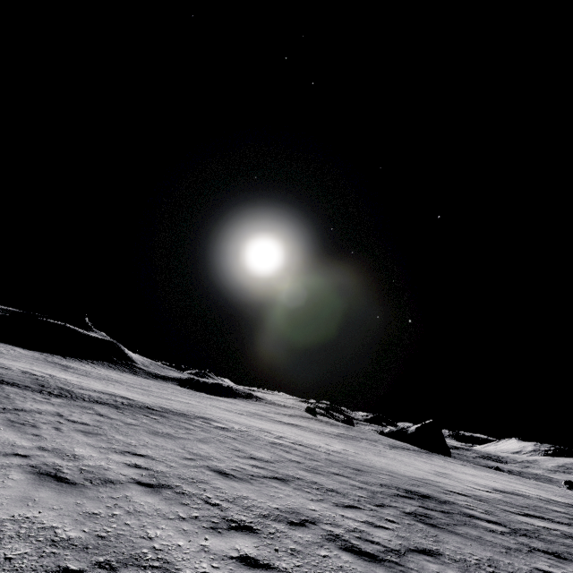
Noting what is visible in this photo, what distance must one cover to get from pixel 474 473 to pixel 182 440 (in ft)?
95.8

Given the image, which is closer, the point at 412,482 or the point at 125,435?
the point at 125,435

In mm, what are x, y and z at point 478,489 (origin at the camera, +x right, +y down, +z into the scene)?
(11374, 12011, 16969)

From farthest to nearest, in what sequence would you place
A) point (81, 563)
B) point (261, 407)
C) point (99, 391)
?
point (261, 407) → point (99, 391) → point (81, 563)

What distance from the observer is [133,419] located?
40.5 feet

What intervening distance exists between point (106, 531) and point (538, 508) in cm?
2116

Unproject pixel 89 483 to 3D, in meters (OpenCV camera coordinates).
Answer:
(-3.69, 3.67, 5.35)

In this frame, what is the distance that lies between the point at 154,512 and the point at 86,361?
178 ft

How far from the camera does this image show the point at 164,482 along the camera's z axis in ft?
20.6

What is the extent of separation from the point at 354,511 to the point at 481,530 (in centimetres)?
447

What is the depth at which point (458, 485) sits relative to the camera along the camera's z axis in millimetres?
16453

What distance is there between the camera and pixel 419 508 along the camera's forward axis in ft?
30.8

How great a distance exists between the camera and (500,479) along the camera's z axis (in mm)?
26516

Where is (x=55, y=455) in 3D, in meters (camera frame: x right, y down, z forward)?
(-5.07, 3.70, 6.27)

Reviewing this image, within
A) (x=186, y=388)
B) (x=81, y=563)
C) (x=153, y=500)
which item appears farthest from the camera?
(x=186, y=388)

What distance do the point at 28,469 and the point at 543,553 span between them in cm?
1265

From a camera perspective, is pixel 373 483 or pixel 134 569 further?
pixel 373 483

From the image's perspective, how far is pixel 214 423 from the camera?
682 inches

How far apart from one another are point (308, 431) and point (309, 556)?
25.0 m

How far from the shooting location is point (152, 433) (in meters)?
10.6

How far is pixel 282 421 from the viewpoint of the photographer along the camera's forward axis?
32.0 m

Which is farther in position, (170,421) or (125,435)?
(170,421)

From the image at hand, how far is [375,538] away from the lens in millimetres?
6062
